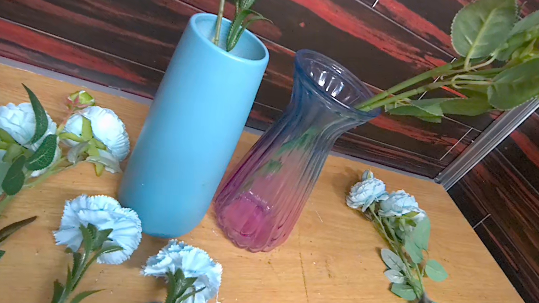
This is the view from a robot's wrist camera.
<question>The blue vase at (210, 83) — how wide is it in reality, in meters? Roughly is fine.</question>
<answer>0.08 m</answer>
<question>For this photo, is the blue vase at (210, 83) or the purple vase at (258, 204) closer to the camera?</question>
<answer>the blue vase</answer>
